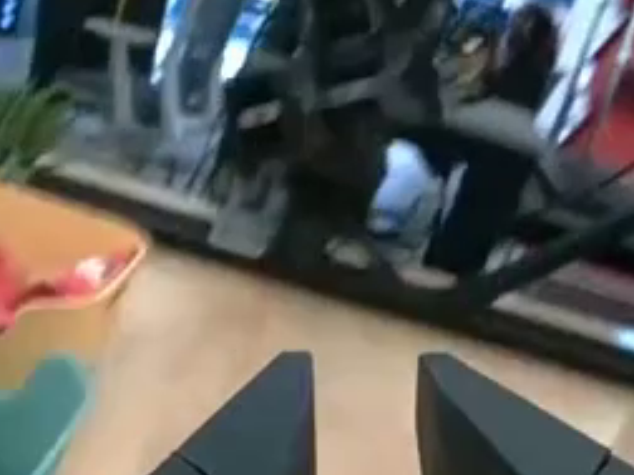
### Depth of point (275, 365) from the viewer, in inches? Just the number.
4.0

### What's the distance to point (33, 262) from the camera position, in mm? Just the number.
504

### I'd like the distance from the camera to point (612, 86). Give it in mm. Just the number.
2773

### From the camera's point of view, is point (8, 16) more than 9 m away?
No.

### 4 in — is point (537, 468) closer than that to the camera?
Yes.

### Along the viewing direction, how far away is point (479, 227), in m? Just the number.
1.152

